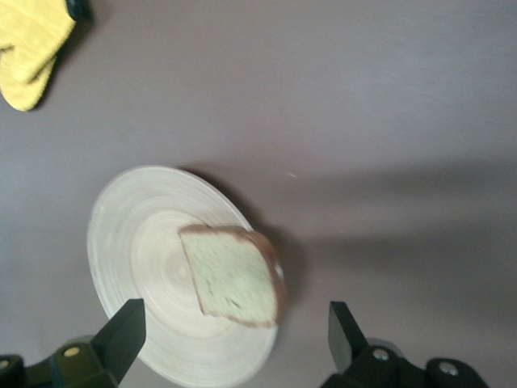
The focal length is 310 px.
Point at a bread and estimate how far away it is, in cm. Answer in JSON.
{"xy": [237, 276], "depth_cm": 33.0}
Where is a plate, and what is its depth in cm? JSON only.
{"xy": [196, 349], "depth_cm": 43.1}
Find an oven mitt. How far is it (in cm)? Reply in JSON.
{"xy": [36, 27], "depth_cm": 43.4}
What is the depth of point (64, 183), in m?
0.518
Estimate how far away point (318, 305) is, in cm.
35.9
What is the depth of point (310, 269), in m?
0.355
